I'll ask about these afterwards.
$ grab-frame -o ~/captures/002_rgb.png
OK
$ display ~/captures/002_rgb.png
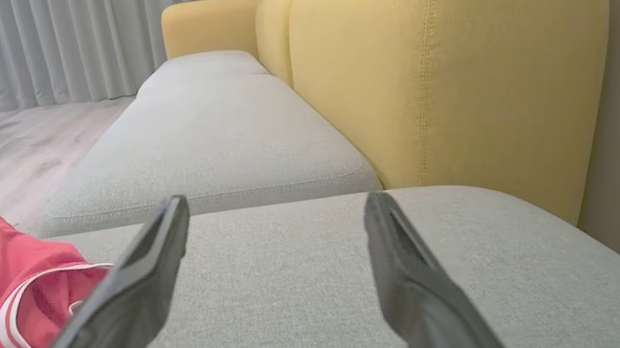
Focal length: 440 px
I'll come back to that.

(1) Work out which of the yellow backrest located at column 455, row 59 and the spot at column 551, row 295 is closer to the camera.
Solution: spot at column 551, row 295
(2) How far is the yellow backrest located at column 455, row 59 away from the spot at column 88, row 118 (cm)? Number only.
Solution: 287
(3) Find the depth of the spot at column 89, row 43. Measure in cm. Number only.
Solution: 344
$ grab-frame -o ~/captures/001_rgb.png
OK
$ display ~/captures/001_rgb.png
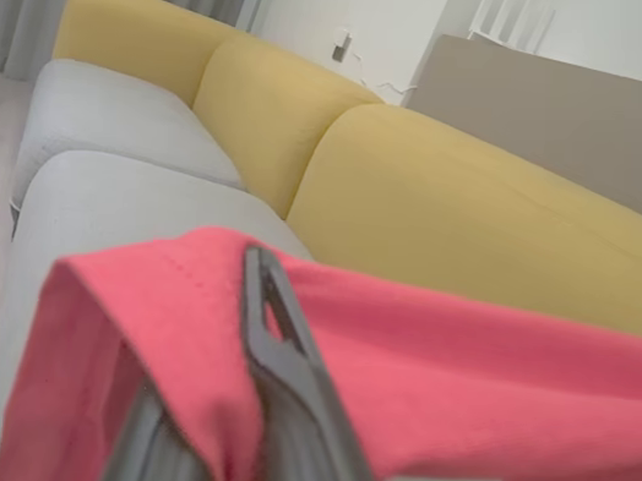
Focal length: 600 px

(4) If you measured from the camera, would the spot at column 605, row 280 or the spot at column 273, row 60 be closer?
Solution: spot at column 605, row 280
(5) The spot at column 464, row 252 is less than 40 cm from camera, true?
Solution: no
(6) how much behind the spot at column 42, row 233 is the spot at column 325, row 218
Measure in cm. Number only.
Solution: 48
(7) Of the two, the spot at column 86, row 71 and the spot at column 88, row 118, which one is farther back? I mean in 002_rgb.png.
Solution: spot at column 86, row 71
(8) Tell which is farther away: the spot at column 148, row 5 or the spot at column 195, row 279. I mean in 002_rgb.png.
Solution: spot at column 148, row 5
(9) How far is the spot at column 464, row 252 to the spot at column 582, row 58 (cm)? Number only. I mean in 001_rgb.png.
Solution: 96
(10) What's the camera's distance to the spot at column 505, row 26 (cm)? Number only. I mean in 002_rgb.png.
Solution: 63
